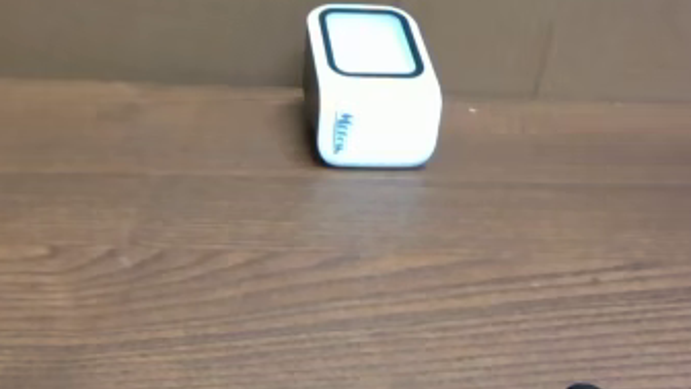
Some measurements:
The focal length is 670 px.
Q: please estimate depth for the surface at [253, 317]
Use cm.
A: Around 34.9 cm.
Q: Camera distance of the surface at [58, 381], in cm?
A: Around 29.2 cm.
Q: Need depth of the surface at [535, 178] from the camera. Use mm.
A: Around 521 mm.
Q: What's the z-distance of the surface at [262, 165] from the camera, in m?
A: Around 0.484 m.
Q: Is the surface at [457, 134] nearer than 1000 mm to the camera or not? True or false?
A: True.
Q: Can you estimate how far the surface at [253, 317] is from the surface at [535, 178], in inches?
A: Around 10.4 in.
